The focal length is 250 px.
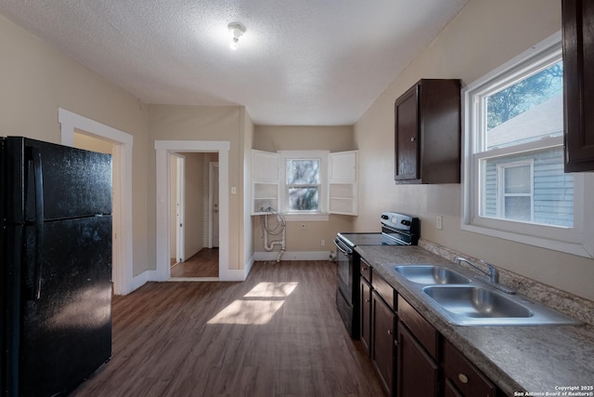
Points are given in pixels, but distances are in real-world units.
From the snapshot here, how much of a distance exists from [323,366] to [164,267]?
9.56ft

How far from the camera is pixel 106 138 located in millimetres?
3047

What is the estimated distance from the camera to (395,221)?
2.69m

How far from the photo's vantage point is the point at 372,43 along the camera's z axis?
7.33ft

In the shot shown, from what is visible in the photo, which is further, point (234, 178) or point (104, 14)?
point (234, 178)

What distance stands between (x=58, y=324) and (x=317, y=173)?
4208 millimetres

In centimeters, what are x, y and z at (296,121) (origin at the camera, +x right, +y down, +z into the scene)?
(-1, -142, 468)

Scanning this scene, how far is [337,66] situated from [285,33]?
0.74 meters

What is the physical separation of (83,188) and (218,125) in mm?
2372

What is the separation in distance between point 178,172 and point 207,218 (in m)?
1.82

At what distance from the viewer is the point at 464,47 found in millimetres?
1807

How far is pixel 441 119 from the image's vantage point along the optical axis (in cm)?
186

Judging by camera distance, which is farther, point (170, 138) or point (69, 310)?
point (170, 138)

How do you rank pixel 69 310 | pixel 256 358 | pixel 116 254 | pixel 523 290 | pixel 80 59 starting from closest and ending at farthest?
pixel 523 290 → pixel 69 310 → pixel 256 358 → pixel 80 59 → pixel 116 254

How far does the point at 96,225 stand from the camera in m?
1.90

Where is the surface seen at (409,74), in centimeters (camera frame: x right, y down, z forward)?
(115, -126, 260)

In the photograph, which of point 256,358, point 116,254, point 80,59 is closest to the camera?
point 256,358

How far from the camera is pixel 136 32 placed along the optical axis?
6.93 feet

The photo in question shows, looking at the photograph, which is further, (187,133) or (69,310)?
(187,133)

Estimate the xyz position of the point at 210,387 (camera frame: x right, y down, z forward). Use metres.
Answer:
(-0.63, 1.36, 1.83)

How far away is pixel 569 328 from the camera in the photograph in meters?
0.96

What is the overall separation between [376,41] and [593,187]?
1.84 m

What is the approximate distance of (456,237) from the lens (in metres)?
1.89
